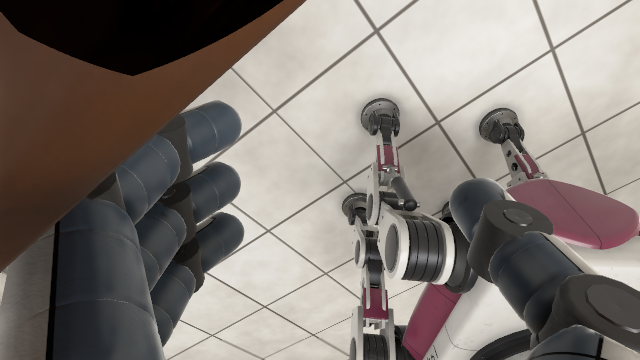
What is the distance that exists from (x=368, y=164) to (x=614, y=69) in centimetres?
64.2

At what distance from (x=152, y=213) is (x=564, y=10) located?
3.229ft

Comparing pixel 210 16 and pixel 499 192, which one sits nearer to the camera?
pixel 210 16

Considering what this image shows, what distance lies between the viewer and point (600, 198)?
0.543 metres

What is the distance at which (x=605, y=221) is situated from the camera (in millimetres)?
501

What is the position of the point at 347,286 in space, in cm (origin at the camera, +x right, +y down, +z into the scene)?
(10.3, 40.1, 137.7)

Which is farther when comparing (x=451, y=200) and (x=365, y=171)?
(x=365, y=171)

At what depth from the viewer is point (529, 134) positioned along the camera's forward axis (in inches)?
39.40

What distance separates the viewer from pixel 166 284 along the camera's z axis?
0.112 metres

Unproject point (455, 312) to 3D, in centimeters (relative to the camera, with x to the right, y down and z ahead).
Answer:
(20.9, 20.4, 56.3)

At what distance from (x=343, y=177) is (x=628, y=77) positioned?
29.82 inches

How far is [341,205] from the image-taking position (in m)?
1.116

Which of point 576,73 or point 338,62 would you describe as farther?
point 576,73

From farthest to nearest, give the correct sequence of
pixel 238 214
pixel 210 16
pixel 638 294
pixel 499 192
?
1. pixel 238 214
2. pixel 499 192
3. pixel 638 294
4. pixel 210 16

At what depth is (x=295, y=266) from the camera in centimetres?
128.2

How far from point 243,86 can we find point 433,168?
22.52 inches

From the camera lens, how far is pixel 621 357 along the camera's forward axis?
6.9cm

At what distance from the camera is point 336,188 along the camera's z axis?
3.516 feet

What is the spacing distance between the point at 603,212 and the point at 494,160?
55.1 cm

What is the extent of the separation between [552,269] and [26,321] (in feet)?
0.345

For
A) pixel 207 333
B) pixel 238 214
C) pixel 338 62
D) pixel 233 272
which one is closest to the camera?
pixel 338 62

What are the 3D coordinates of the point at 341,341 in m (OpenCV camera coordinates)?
(0.096, 0.720, 1.632)

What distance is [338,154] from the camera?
99.7cm
